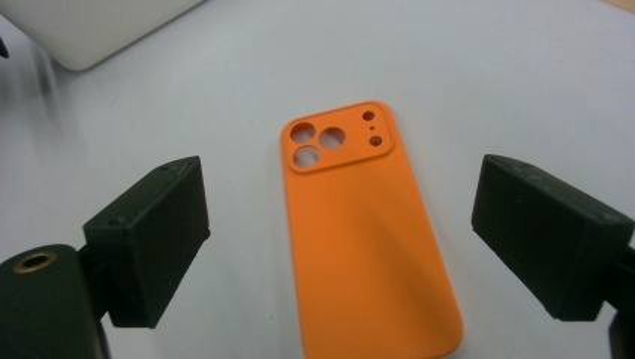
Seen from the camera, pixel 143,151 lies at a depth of 250 mm.
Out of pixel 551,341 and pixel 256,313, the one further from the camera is pixel 256,313.
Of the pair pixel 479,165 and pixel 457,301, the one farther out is pixel 479,165.
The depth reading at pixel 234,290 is 182 mm.
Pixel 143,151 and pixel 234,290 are 139 mm apart.
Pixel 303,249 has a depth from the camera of 176 mm.
